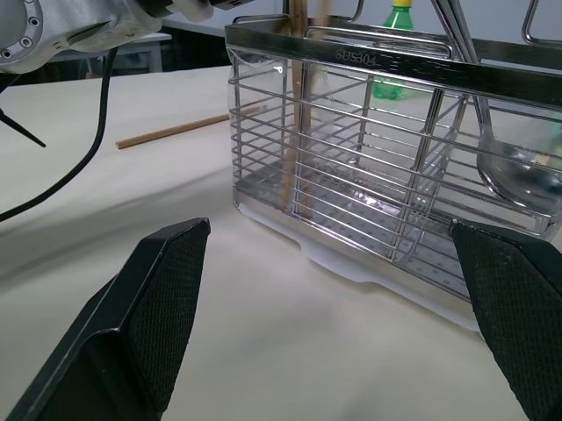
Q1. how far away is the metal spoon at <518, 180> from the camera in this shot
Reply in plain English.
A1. About 6.4 inches from the camera.

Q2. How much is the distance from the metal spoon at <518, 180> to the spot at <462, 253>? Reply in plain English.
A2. I'd say 3.8 inches.

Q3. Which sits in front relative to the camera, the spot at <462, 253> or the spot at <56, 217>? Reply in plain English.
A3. Pretty sure it's the spot at <462, 253>.

